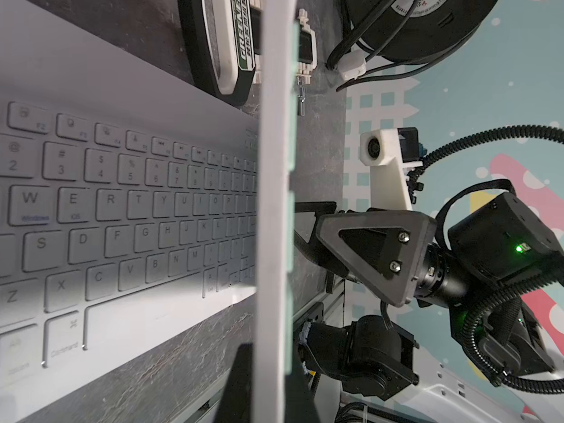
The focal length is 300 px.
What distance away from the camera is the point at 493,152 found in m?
0.651

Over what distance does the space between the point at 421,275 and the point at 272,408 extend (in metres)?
0.262

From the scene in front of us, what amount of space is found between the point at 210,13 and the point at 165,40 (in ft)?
0.188

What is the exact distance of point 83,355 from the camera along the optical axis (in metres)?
0.145

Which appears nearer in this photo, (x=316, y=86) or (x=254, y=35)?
(x=254, y=35)

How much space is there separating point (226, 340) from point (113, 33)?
0.249 m

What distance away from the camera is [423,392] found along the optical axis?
0.413 m

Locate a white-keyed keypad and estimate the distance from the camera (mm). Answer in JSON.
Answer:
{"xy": [37, 232], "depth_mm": 121}

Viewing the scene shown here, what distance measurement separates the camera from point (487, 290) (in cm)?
29.2

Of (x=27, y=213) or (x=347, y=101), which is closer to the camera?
(x=27, y=213)

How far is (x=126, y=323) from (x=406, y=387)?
0.367 meters

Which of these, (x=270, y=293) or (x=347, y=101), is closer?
(x=270, y=293)

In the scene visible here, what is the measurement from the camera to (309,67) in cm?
43.2

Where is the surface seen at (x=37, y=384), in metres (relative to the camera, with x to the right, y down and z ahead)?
(-0.103, 0.067, 0.126)

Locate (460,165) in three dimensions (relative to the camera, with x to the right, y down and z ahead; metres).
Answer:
(0.382, -0.096, 0.674)

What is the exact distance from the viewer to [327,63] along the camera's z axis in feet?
1.787

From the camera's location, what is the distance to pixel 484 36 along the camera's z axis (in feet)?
2.143

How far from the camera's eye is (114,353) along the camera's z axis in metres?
0.159
